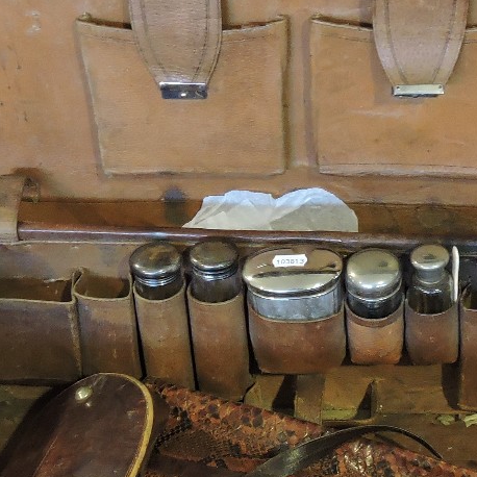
What's the distance from my viewpoint to pixel (239,365)?
Depth: 1126 millimeters.
Calculate the distance from pixel (351,317) to the silver topped jar at (294,282).
Looks like 49 millimeters.
What's the depth to pixel (473,221)?
Maybe 1128 millimeters.
